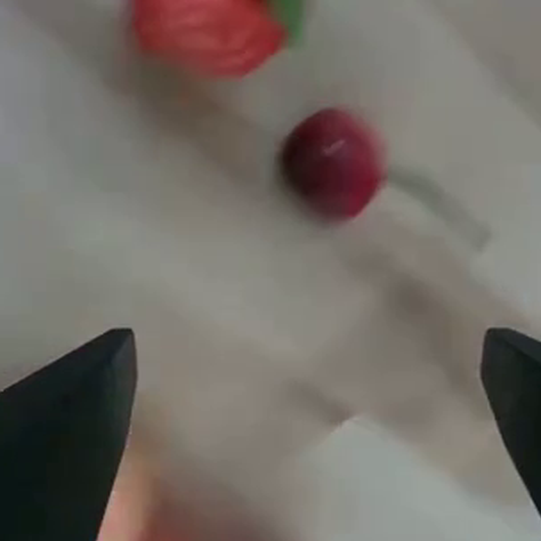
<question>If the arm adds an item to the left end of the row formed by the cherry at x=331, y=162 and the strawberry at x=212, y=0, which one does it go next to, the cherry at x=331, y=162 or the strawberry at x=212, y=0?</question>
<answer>the strawberry</answer>
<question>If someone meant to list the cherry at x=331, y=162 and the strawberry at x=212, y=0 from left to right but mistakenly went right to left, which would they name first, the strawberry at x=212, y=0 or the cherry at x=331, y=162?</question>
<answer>the cherry</answer>
